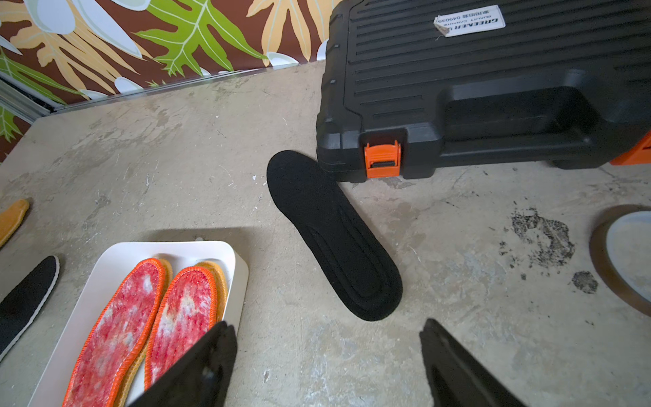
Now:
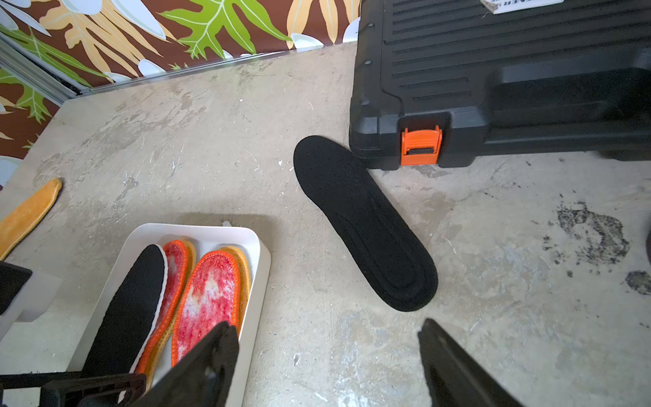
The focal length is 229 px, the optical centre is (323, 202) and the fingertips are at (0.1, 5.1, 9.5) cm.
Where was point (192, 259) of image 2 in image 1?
[168, 277]
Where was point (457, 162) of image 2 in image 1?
[419, 174]
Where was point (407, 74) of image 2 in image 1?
[368, 92]
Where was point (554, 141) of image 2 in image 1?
[503, 152]
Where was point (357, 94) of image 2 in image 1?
[322, 111]
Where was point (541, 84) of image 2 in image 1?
[488, 101]
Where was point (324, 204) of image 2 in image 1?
[295, 218]
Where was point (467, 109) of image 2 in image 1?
[421, 125]
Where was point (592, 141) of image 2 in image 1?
[536, 152]
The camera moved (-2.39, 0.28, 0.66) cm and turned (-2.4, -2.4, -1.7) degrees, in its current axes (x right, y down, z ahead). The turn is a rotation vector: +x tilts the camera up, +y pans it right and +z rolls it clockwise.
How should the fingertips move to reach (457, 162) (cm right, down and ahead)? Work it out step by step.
Match in image 1: (419, 174)
Lens distortion: small
Corrected for the turn = (419, 174) rotated by (2.4, 2.4, 1.7) degrees = (432, 167)
Parallax in x = 432 - 457 = -25 px
Pixels from centre = 432 - 323 = 109 px
Depth = (focal length * move right - pixels from centre * move ahead) / parallax = (229 * (-2.39) - 109 * 0.66) / (-25) = (-547.31 - 71.94) / (-25) = -619.25 / (-25) = 24.8 cm
Right of the camera ~ 14.5 cm
Down from the camera ~ -4.1 cm
Offset = (right, down, depth) - fingertips = (14.5, -4.1, 24.8) - (0.1, 5.1, 9.5) = (14.4, -9.2, 15.3) cm
Between the fingers? no
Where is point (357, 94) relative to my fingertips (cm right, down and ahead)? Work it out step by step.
Match in image 1: (322, 111)
Lens distortion: small
Corrected for the turn = (322, 111) rotated by (2.4, 2.4, 1.7) degrees = (335, 100)
Parallax in x = 335 - 357 = -22 px
Pixels from centre = 335 - 323 = 12 px
Depth = (focal length * move right - pixels from centre * move ahead) / parallax = (229 * (-2.39) - 12 * 0.66) / (-22) = (-547.31 - 7.92) / (-22) = -555.23 / (-22) = 25.2 cm
Right of the camera ~ 3.7 cm
Down from the camera ~ -11.1 cm
Offset = (right, down, depth) - fingertips = (3.7, -11.1, 25.2) - (0.1, 5.1, 9.5) = (3.6, -16.2, 15.7) cm
Between the fingers? no
